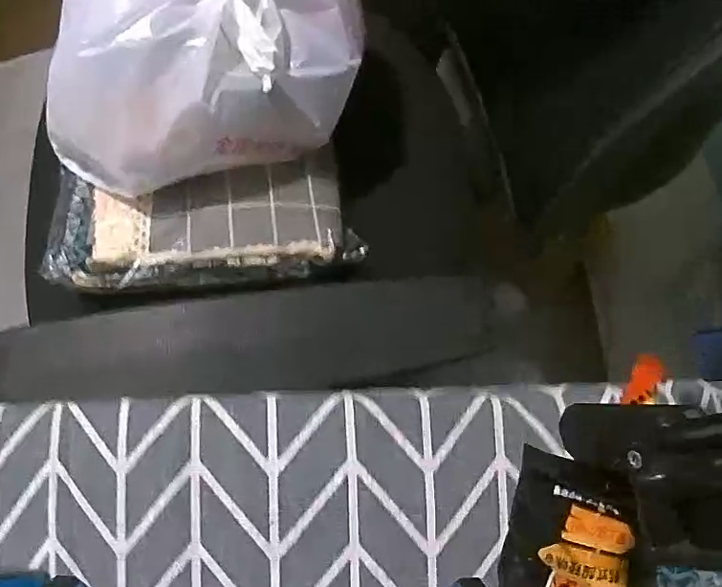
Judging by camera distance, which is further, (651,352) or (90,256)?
(651,352)

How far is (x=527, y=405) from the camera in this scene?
0.212 meters

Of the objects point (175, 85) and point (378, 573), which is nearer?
point (378, 573)

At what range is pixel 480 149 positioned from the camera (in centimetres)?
52.5

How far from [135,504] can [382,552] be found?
88 millimetres

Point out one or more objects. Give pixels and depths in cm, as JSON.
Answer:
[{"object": "white plastic bag", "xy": [202, 42], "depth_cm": 37.6}, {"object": "office chair", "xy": [230, 339], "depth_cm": 27.2}, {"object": "grey chevron table", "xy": [269, 552], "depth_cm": 18.2}]

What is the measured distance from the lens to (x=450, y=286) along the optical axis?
313 millimetres

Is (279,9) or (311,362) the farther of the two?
(279,9)

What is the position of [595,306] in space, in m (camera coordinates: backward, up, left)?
(-0.986, -0.007, -0.411)

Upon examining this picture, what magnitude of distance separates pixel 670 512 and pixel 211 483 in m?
0.147

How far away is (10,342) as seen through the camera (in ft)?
0.869

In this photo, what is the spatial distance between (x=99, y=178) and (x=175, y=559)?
13.25 inches

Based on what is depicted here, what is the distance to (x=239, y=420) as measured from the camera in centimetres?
20.0

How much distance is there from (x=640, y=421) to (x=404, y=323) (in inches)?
6.81

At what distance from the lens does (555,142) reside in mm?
330

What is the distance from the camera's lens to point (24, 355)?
26.0 centimetres

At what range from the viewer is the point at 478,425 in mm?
207

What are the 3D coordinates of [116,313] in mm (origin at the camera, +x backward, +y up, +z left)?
(-275, -7, 119)
